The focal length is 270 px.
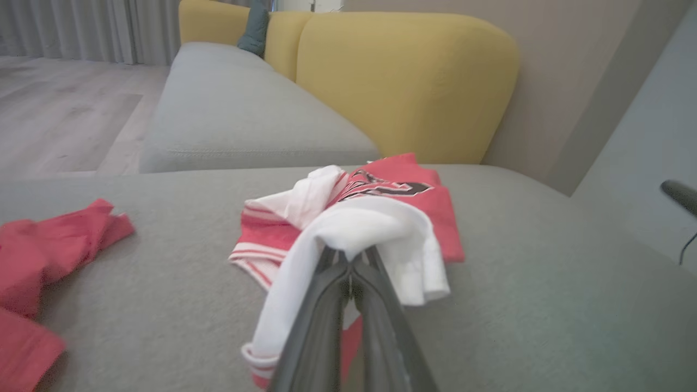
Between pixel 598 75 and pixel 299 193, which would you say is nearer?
pixel 299 193

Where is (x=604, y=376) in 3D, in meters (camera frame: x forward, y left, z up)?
(0.221, -0.229, -0.150)

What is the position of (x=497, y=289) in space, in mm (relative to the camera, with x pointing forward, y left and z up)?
(269, -153, -84)

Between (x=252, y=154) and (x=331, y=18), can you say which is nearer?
(x=252, y=154)

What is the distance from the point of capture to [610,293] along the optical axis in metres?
0.307

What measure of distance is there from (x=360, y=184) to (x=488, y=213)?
221 millimetres

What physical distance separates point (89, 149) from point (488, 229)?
4.997 ft

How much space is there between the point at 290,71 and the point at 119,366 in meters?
1.705

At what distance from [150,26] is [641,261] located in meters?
3.989

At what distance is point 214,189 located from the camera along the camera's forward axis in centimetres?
33.4

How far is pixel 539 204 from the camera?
47.8 centimetres

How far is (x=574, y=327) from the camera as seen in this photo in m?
0.253

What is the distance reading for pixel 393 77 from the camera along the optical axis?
0.725m

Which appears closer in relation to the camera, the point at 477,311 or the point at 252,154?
the point at 477,311

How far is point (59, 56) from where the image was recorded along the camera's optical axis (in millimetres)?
2470

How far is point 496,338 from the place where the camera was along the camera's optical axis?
0.735 feet

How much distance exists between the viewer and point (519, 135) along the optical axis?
753 millimetres

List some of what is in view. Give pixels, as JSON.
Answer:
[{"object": "garment", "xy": [402, 207]}]
